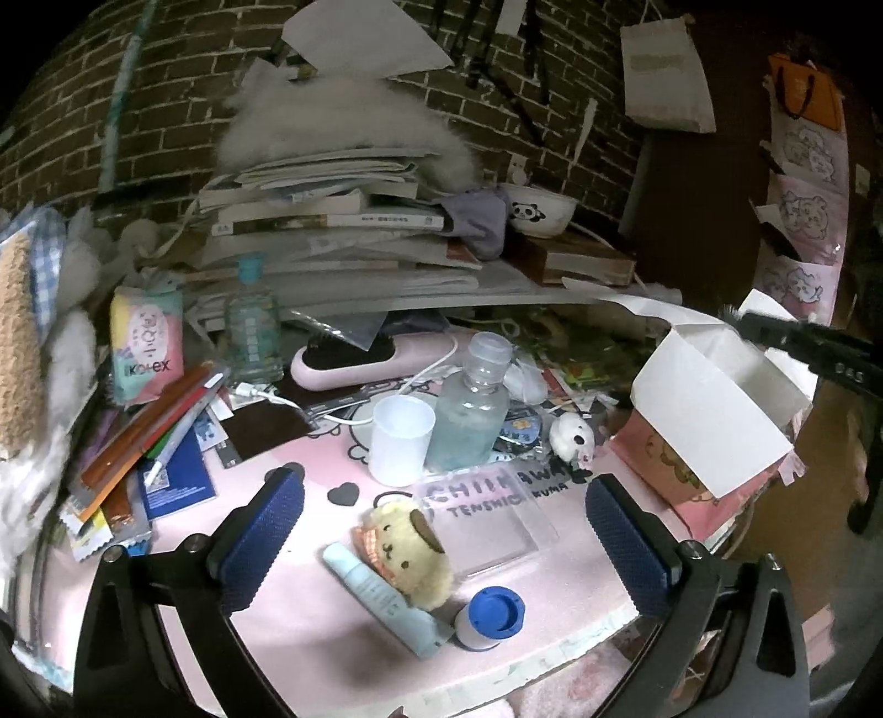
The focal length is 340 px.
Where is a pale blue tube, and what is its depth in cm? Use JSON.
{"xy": [381, 600], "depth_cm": 14.6}
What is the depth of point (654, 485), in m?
0.258
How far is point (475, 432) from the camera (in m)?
0.214
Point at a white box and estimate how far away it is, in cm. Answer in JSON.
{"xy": [713, 408], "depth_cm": 18.1}
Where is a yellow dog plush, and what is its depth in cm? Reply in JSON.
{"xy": [405, 543], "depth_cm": 16.4}
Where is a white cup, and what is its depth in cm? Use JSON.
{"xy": [401, 431], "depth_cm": 20.1}
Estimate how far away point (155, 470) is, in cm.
16.3
